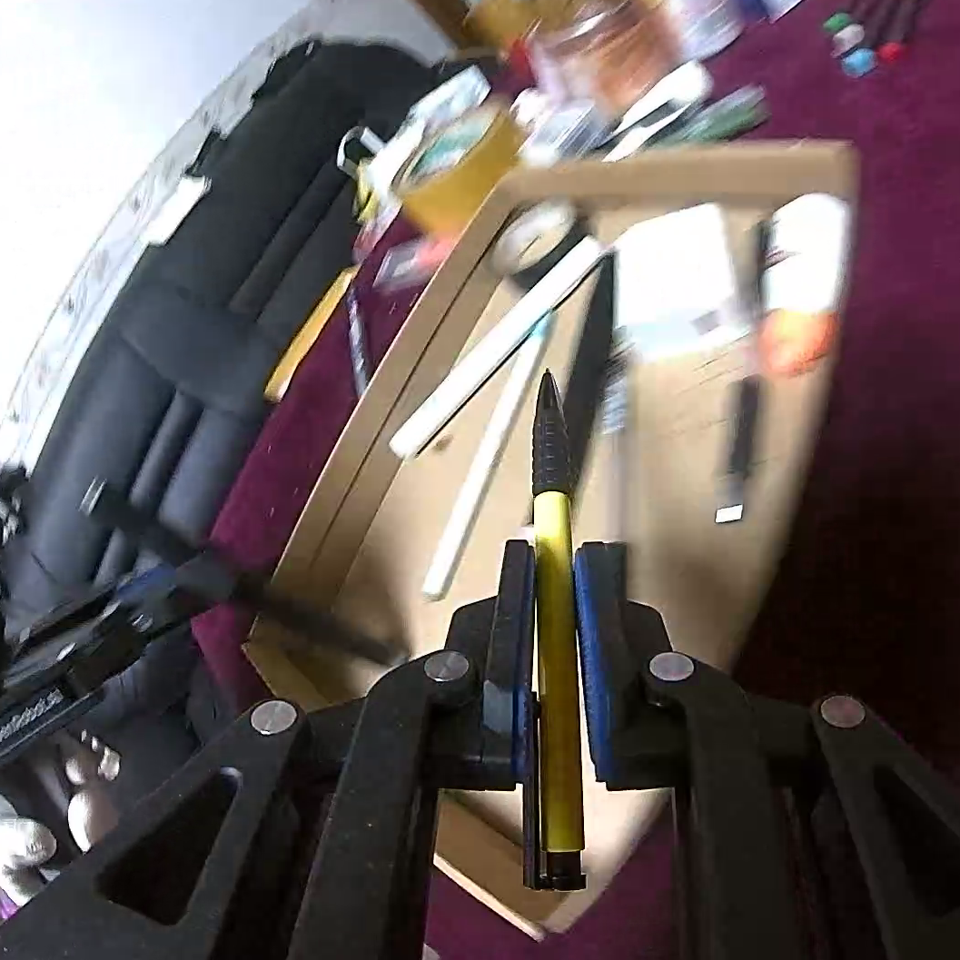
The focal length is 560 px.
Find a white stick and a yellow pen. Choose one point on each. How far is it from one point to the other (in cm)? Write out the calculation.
White stick: pixel (520, 377), depth ≈ 27.0 cm
Yellow pen: pixel (561, 758), depth ≈ 9.2 cm
Offset in the image plane ≈ 8.4 cm
Depth offset = 27.0 − 9.2 = 17.8 cm
Total distance = √(offset in the image plane² + depth offset²) = √(8.4² + 17.8²) = 19.7 cm
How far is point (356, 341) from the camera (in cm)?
37.3
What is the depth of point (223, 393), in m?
1.014
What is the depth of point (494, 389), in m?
0.281
